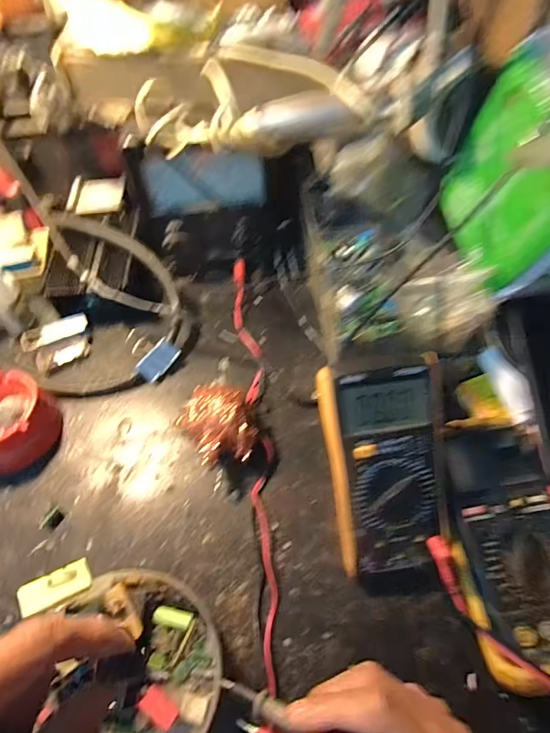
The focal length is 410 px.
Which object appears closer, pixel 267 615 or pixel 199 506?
pixel 267 615

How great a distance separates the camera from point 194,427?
0.369 meters

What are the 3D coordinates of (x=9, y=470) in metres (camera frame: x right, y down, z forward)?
(-0.251, 0.099, 0.388)

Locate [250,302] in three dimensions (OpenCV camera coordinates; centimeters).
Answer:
(-3.1, -8.1, 51.6)

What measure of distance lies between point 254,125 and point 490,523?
39.1 cm

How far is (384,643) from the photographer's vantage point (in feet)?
1.018

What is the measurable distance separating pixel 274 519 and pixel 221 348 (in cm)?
19.6

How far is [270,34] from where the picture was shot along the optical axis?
1.305ft

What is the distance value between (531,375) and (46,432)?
0.446 m

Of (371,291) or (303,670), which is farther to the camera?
(371,291)

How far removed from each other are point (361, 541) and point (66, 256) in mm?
428

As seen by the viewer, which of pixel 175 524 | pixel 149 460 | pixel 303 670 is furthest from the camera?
pixel 149 460

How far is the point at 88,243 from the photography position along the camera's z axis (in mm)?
480

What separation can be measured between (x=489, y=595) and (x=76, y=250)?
520 millimetres

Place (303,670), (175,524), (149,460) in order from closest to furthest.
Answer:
(303,670) → (175,524) → (149,460)

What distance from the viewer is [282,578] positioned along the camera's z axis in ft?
1.095

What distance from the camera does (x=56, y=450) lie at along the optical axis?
405 mm

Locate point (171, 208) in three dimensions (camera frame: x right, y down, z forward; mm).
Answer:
(-119, -182, 467)

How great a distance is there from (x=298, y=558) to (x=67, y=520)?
20.7 centimetres

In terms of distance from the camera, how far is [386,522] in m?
0.312

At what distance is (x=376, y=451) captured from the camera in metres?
0.308

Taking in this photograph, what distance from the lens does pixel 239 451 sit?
368mm
